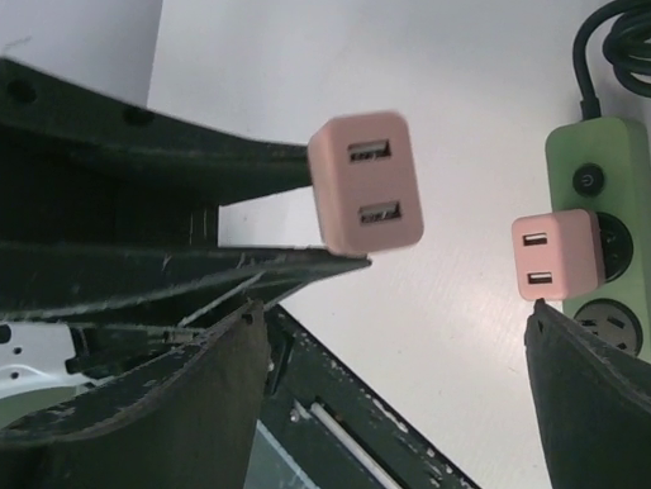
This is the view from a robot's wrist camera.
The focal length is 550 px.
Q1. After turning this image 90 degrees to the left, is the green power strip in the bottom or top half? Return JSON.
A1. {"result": "top"}

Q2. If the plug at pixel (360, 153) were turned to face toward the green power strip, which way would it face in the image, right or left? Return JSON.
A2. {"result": "right"}

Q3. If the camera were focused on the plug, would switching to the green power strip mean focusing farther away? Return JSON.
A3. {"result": "yes"}

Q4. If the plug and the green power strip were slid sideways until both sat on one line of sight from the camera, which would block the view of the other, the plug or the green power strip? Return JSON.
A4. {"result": "the plug"}

